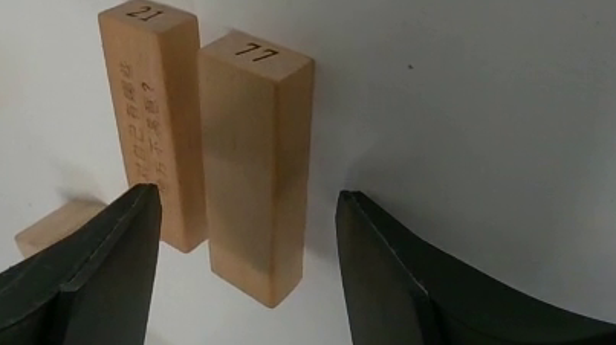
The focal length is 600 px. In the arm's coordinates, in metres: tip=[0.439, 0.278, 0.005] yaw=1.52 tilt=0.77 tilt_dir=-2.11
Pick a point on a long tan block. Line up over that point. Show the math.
Long tan block: at (256, 83)
Going straight down, the gripper lands at: (251, 196)
Error right in the image ≈ 0.003 m
Error up in the image ≈ 0.033 m
Image right, in the arm's axes = (cos(yaw), sin(yaw)) = (cos(1.52), sin(1.52)) = (0.051, 0.999)
Image up, in the arm's axes = (-sin(yaw), cos(yaw)) = (-0.999, 0.051)
Move = error right × image right + error up × image up = 0.003 × (0.051, 0.999) + 0.033 × (-0.999, 0.051) = (-0.033, 0.005) m
Goal = tip + move = (0.439, 0.278) + (-0.033, 0.005) = (0.406, 0.283) m
Length of the move = √((-0.033)² + 0.005²) = 0.033 m
Already lined up (within 0.02 m)? 0.033 ≥ 0.02, so no
